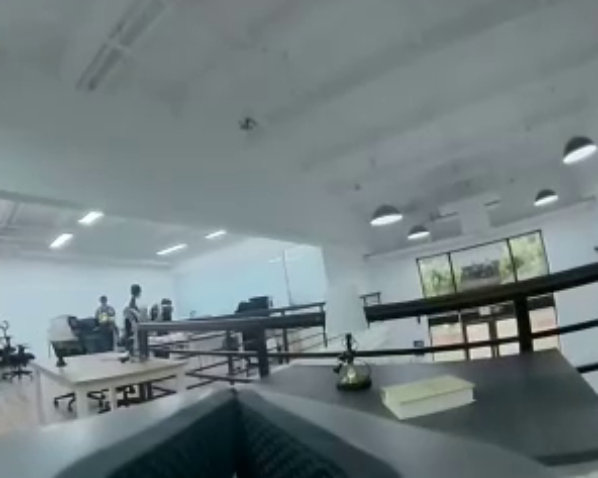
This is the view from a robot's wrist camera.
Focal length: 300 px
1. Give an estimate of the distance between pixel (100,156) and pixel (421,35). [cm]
Looks like 339.9 cm.
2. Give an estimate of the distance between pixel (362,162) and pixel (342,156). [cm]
Looks like 50.7 cm.
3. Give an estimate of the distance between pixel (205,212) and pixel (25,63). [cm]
Looks like 236.4 cm.
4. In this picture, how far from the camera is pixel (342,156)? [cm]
Around 483.3 cm.
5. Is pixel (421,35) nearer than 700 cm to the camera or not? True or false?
true
